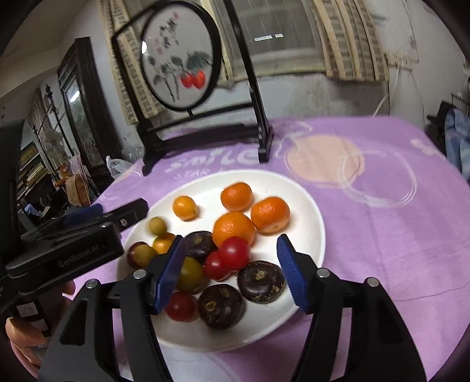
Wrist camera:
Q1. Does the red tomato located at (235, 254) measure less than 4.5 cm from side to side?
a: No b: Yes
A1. b

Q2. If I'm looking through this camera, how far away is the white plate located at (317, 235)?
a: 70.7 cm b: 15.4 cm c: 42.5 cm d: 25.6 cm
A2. b

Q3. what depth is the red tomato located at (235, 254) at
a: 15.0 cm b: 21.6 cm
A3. a

